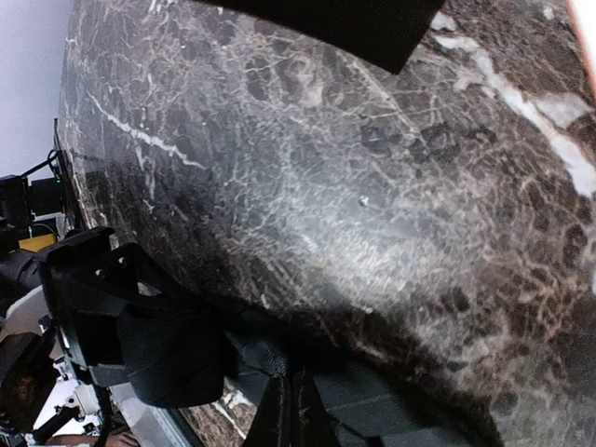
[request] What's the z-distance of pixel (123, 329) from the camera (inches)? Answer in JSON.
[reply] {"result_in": 5.4}
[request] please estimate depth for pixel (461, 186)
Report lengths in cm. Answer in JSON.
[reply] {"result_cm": 7.5}
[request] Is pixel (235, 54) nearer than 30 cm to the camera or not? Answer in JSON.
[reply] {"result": true}
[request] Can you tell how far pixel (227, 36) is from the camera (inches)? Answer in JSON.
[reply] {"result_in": 4.9}
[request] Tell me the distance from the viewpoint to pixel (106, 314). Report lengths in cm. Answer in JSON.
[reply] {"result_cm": 15.0}
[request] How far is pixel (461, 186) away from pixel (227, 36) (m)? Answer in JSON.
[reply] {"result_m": 0.115}
